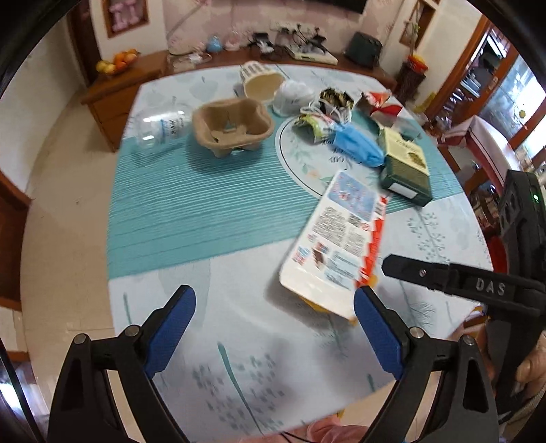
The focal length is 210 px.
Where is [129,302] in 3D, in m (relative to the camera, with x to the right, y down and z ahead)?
(-0.153, 0.077, 0.177)

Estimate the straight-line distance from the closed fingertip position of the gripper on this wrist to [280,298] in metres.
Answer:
0.080

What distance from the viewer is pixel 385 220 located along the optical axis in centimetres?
25.6

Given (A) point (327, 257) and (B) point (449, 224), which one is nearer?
(A) point (327, 257)

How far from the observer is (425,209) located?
0.913 ft

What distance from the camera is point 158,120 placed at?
21.5cm

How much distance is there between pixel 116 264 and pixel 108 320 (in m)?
0.847

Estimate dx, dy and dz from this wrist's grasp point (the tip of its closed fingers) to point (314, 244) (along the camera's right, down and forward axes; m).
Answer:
(0.040, -0.022, 0.066)

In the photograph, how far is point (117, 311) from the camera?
6.71 inches

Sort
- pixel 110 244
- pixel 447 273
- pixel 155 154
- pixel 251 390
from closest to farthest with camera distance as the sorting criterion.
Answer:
pixel 447 273 < pixel 251 390 < pixel 110 244 < pixel 155 154

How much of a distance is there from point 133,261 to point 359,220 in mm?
258

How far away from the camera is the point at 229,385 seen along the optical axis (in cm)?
16.2

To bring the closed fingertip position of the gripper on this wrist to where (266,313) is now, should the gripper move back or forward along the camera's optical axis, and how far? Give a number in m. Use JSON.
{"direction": "forward", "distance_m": 0.065}

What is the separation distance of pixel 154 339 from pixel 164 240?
163 mm

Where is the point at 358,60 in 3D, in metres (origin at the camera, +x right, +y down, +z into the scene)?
(0.687, -1.353, 1.143)

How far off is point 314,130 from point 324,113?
0.048 meters

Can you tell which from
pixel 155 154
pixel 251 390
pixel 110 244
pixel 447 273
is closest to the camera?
pixel 447 273

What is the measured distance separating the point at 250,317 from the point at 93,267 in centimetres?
104.9

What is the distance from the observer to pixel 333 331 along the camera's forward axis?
7.68 inches

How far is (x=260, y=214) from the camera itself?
0.236 meters

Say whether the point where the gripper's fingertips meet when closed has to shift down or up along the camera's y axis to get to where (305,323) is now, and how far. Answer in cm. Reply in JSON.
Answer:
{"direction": "down", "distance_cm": 6.0}

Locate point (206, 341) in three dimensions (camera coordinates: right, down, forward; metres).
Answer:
(-0.064, 0.108, 0.177)

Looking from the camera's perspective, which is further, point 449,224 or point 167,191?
point 449,224

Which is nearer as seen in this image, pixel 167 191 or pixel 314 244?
pixel 314 244

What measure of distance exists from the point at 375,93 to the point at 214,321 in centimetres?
47.1

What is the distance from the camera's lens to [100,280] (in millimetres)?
743

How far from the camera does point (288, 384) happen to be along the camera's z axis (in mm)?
169
